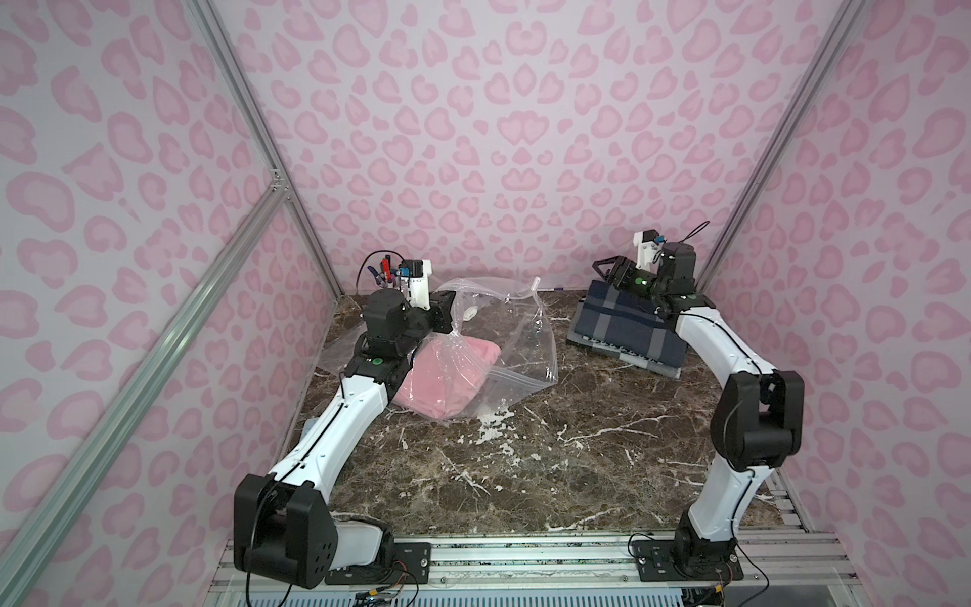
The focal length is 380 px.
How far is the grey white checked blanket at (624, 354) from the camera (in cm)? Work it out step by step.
Edges: (568, 333), (681, 374)
Physical size ≈ 31.5 cm
Size in pixels = √((681 − 568)² + (374 − 333)²) = 120 px
Distance = focal length × physical size / size in pixels = 380 × 31.5 / 120 = 99.8 cm
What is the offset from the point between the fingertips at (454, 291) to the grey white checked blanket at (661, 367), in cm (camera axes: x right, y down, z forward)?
53.0, 18.6, 23.4
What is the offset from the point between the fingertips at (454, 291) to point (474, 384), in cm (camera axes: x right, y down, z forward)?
4.5, 18.5, -4.8
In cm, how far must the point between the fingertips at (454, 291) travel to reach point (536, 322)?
22.4
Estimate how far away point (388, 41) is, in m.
0.766
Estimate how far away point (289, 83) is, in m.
0.810
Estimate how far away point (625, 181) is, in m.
0.989
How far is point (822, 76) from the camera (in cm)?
77.3
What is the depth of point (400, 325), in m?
0.612
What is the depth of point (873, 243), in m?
0.705
